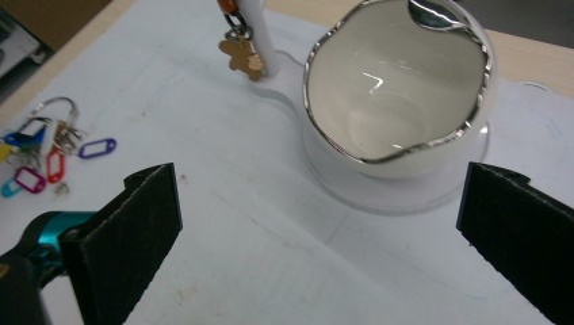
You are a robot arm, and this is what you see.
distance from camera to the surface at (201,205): 29.3 centimeters.
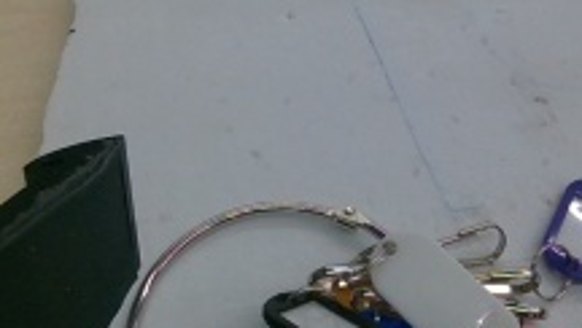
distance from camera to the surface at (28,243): 6.7 centimeters.
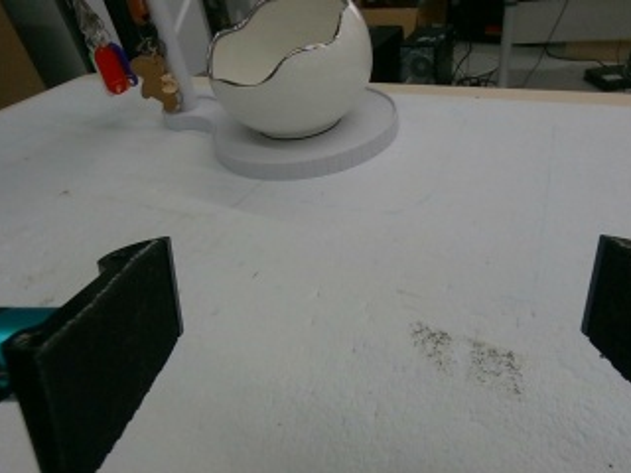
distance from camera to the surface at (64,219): 33.6 centimeters.
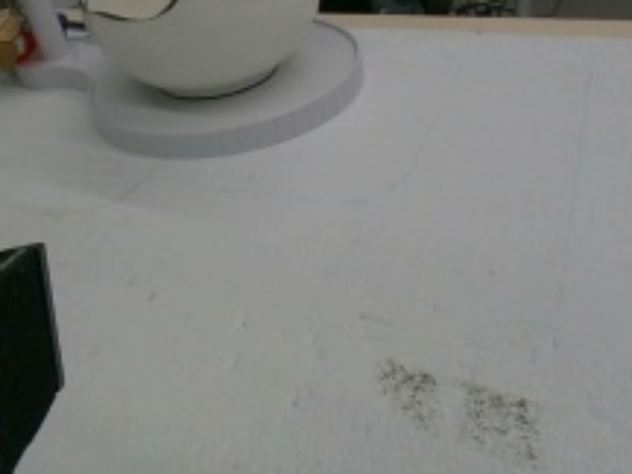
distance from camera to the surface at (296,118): 33.7 centimeters.
